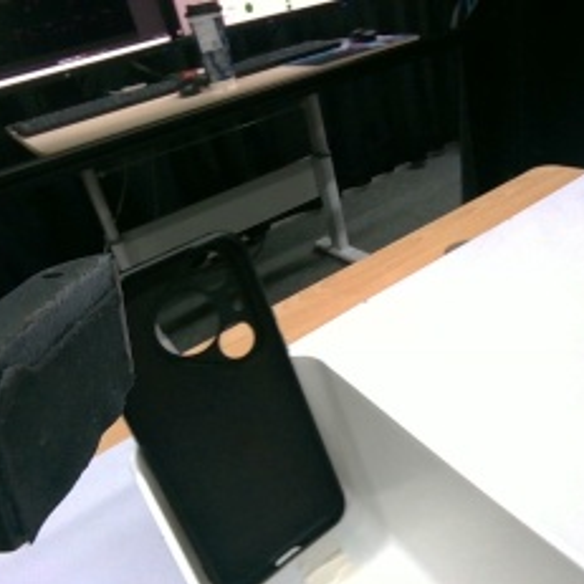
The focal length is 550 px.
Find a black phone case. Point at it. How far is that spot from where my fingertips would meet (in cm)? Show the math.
Where the fingertips would meet: at (383, 335), depth ~ 11.2 cm
Black phone case: at (221, 420), depth ~ 24.6 cm
Forward = object depth - fingertip depth = 24.6 - 11.2 = 13.4 cm
Right of the fingertips ~ -6.0 cm
Down from the fingertips ~ 4.7 cm
Straight-line distance = sqrt(forward**2 + right**2 + down**2) = sqrt(13.4**2 + (-6.0)**2 + 4.7**2) = 15.4 cm
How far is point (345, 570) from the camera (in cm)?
26.3
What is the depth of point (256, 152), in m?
2.108
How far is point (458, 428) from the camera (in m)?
0.335
